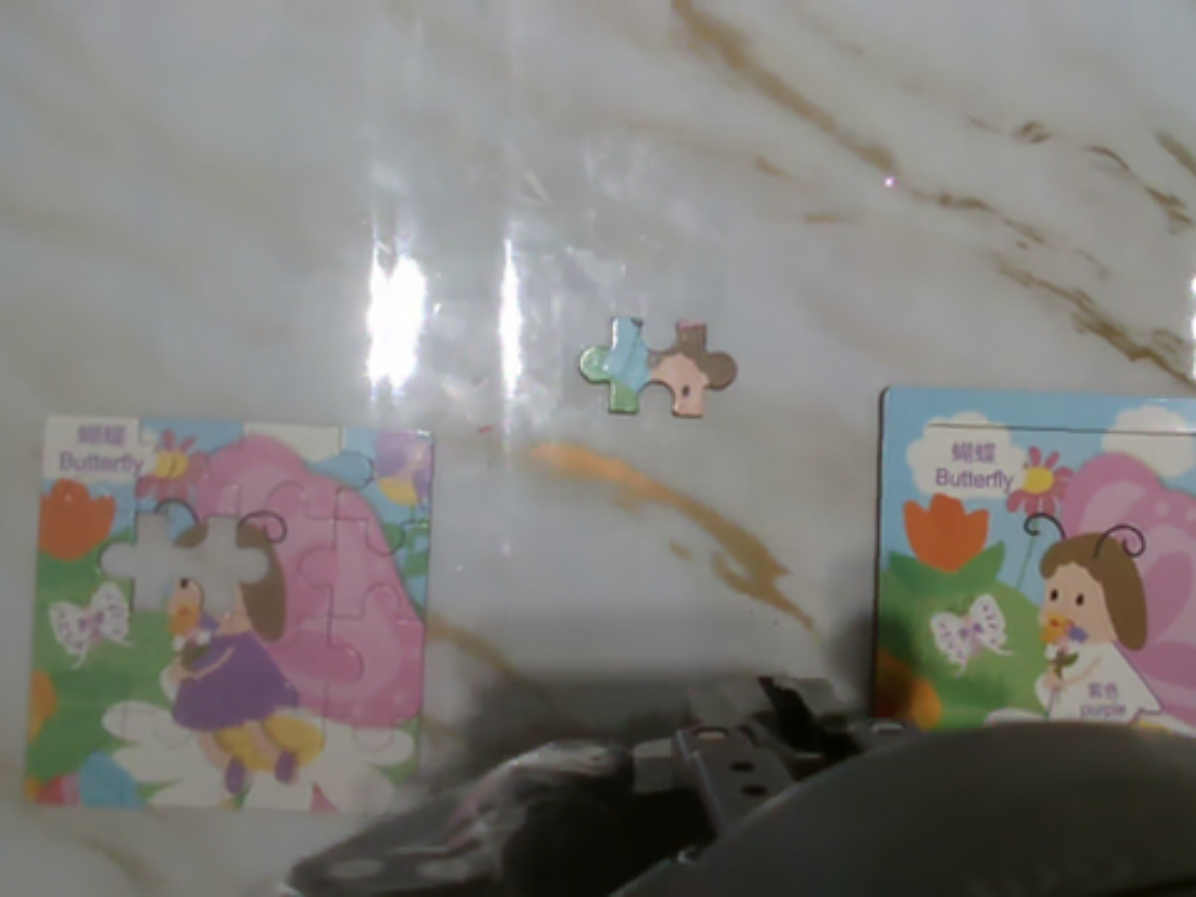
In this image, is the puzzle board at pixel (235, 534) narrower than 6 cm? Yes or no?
no
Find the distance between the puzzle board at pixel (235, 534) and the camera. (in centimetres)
35.8 cm
